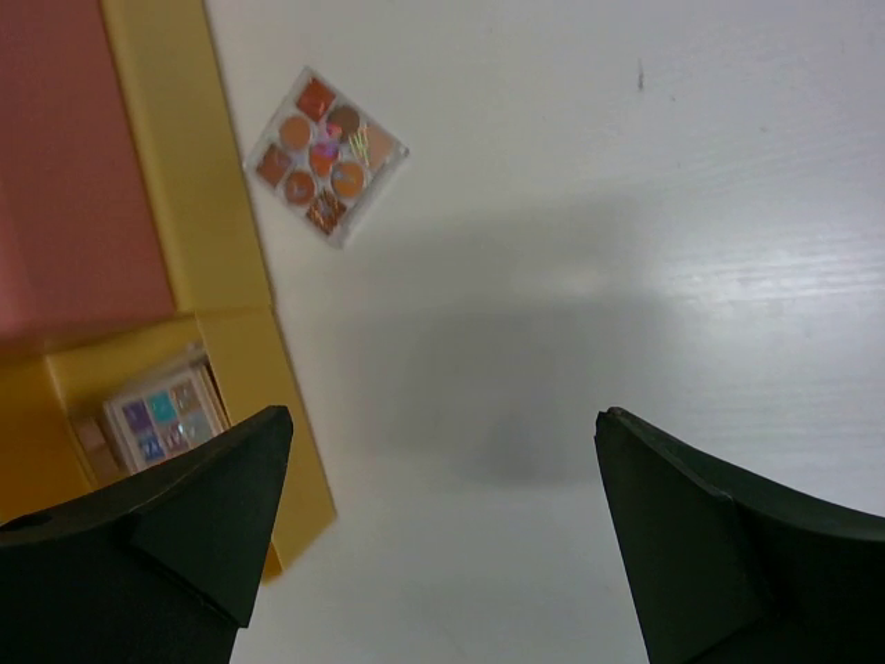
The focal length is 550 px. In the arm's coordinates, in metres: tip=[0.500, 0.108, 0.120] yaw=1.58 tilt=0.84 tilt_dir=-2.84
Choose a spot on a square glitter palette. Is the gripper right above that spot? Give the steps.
Square glitter palette: at (324, 158)
Spot straight below the gripper: (524, 364)
Gap right in the picture ≈ -0.107 m
Gap up in the picture ≈ 0.110 m
Picture right, in the arm's axes = (cos(yaw), sin(yaw)) = (cos(1.58), sin(1.58)) = (-0.009, 1.000)
Picture up, in the arm's axes = (-sin(yaw), cos(yaw)) = (-1.000, -0.009)
Move = gap right × picture right + gap up × picture up = -0.107 × (-0.009, 1.000) + 0.110 × (-1.000, -0.009) = (-0.109, -0.108) m
Goal = tip + move = (0.500, 0.108) + (-0.109, -0.108) = (0.391, 0.000) m
Distance to move = √((-0.109)² + (-0.108)²) = 0.153 m
Lined up (within 0.02 m)? 0.153 ≥ 0.02, so no
